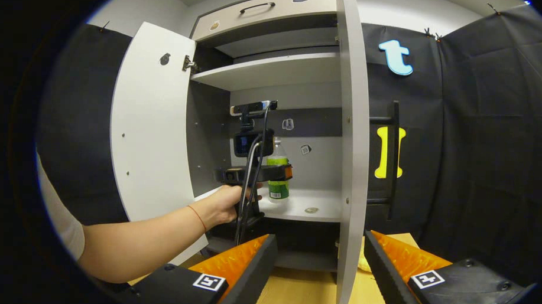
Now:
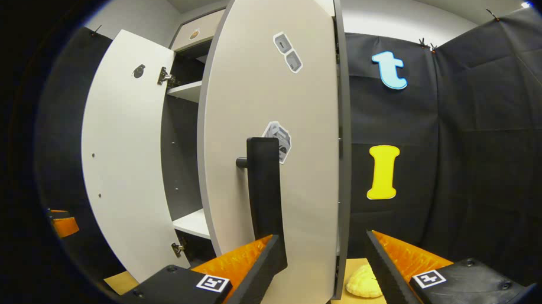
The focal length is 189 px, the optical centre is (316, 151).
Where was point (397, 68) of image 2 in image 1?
[403, 55]
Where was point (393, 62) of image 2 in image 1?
[399, 50]
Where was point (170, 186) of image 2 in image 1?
[193, 164]
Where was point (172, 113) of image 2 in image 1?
[195, 96]
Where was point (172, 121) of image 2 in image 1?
[195, 104]
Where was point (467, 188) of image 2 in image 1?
[470, 169]
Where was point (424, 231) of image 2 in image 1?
[430, 211]
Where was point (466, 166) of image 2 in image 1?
[469, 148]
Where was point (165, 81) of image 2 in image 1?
[189, 67]
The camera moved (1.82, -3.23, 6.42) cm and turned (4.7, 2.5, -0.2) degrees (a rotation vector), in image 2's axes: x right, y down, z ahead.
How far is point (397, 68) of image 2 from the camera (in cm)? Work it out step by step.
Same point in image 1: (403, 55)
Lens distortion: too large to triangulate
Depth by eye ≈ 91.9 cm
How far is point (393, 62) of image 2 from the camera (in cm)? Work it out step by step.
Same point in image 1: (399, 50)
Lens distortion: too large to triangulate
Depth by eye ≈ 91.4 cm
